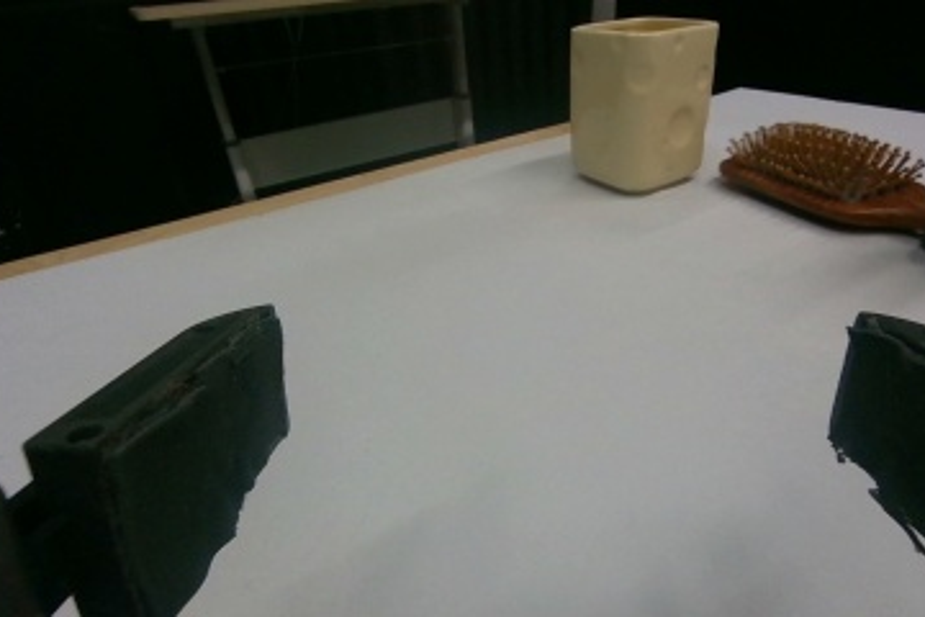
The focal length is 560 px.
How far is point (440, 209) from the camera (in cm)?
41.7
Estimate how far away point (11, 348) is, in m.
0.288
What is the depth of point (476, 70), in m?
2.135
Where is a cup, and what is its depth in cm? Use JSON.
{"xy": [643, 101], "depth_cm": 37.4}
